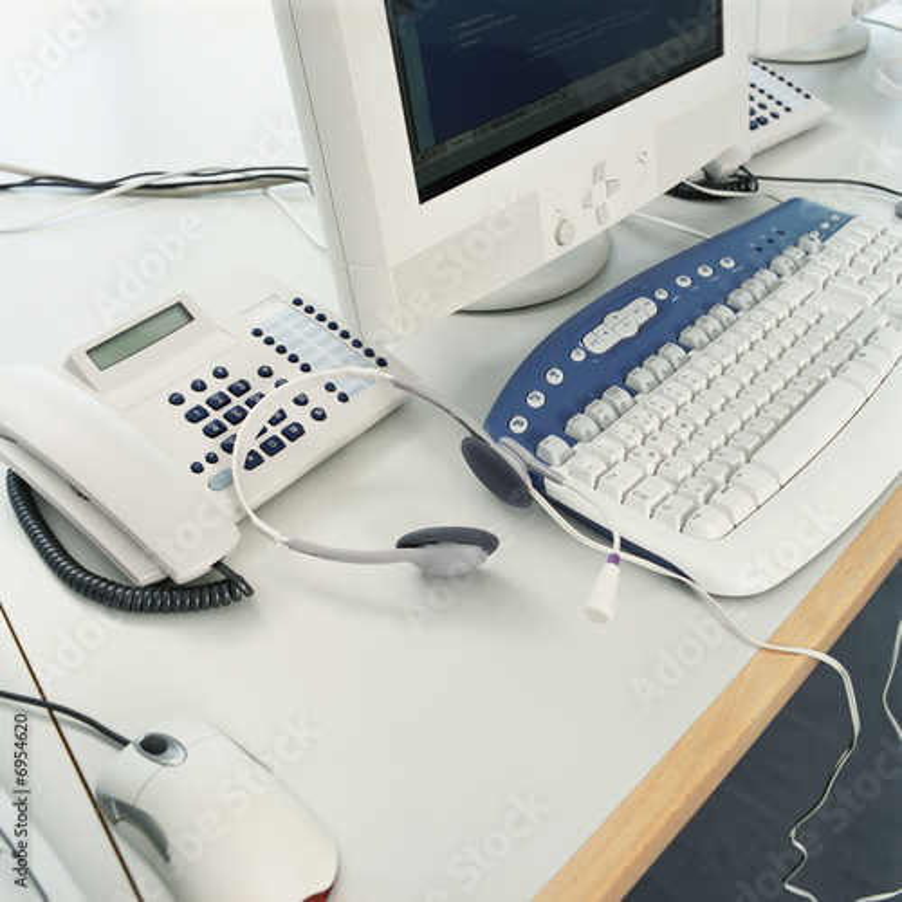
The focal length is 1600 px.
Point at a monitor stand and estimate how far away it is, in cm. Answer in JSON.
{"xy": [551, 278], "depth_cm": 96.5}
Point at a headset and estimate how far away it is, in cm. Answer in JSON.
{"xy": [432, 540], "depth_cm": 78.8}
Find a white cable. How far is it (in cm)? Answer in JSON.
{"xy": [296, 220], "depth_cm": 106.8}
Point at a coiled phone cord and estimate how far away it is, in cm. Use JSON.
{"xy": [109, 587], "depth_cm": 79.4}
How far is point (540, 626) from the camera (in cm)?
77.3
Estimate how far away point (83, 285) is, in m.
1.03
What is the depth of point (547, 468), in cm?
81.2
